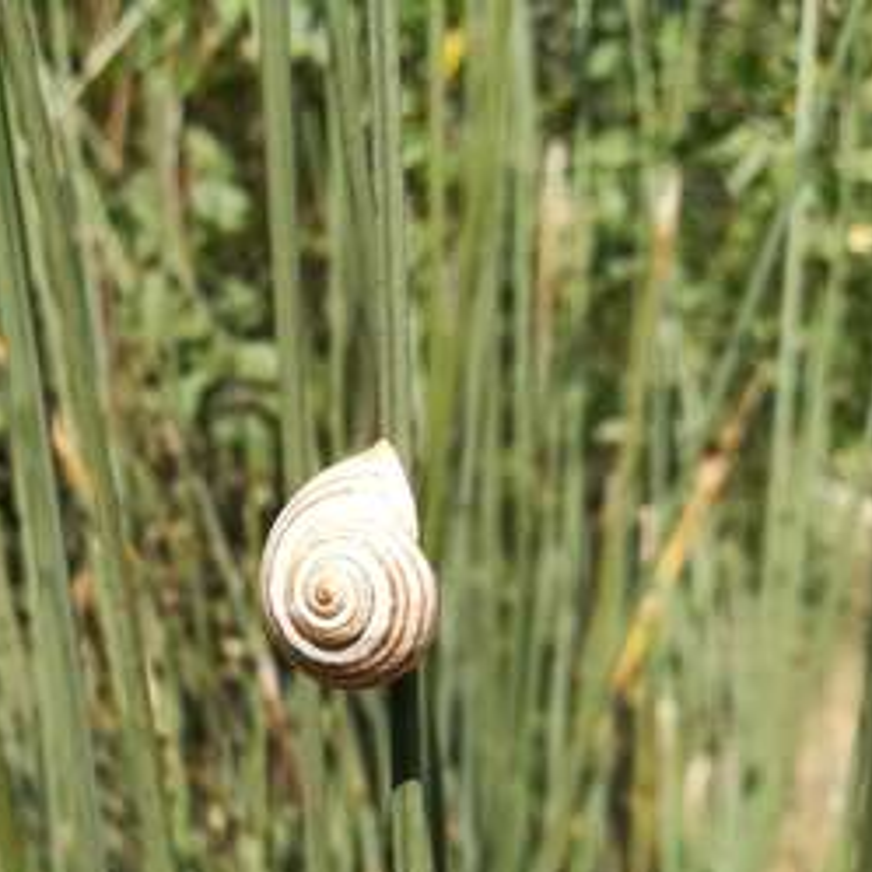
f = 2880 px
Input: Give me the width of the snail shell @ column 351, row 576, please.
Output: Roughly 0.5 inches.
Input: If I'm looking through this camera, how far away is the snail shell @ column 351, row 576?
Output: Roughly 8.3 inches.
